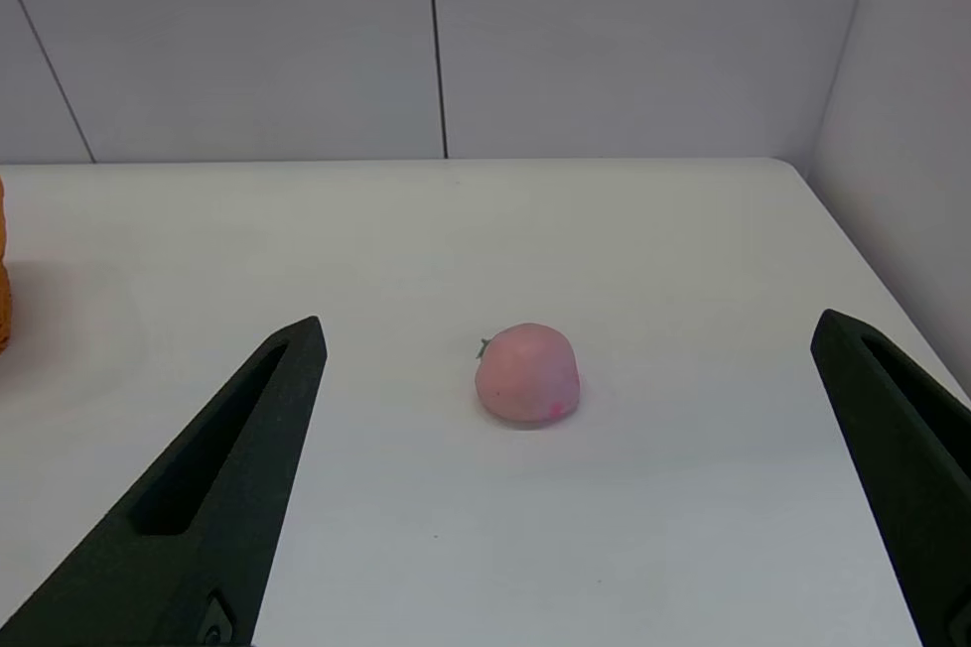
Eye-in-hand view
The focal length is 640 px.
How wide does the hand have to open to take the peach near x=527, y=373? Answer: Roughly 5.7 cm
